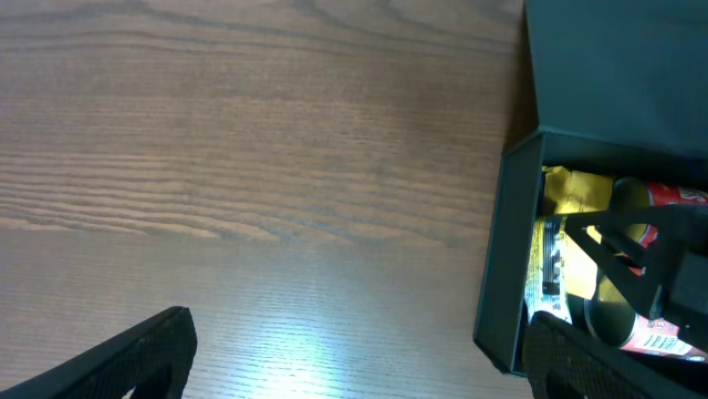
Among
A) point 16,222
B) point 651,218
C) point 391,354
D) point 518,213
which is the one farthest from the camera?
point 16,222

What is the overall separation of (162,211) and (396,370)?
0.912 feet

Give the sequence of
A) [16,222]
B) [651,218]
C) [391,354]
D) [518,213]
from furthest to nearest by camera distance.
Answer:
[16,222]
[391,354]
[518,213]
[651,218]

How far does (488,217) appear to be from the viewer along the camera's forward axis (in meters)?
0.345

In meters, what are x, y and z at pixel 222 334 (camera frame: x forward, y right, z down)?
(0.346, -0.129, 0.130)

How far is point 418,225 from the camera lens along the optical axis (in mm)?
347

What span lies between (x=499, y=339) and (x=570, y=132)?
167mm

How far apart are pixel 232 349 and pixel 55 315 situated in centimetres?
18.5

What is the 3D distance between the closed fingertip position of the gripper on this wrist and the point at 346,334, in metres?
0.262

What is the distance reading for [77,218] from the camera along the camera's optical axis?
0.365 m

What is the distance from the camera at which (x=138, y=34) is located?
38.2 cm

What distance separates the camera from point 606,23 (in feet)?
1.113

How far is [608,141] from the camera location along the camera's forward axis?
26.6 centimetres

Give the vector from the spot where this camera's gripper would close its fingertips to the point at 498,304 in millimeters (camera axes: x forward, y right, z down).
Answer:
(202, 119, 53)

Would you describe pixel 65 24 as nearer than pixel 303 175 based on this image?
No

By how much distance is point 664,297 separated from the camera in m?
0.191

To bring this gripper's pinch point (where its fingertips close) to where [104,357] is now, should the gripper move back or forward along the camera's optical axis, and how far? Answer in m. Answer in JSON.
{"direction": "back", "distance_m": 0.030}

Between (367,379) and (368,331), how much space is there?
0.044 meters

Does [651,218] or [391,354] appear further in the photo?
[391,354]

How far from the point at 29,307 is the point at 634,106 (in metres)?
0.585

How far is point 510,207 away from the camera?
308mm

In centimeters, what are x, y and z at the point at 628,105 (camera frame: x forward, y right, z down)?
(28.4, 21.8, -7.5)

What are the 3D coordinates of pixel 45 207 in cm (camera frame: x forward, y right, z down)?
(36.8, -32.2, 0.8)

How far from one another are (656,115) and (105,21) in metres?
0.535

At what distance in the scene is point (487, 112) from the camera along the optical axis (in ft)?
1.167

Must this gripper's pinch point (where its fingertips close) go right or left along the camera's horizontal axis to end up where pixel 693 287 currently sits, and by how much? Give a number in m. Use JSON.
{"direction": "right", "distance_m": 0.172}
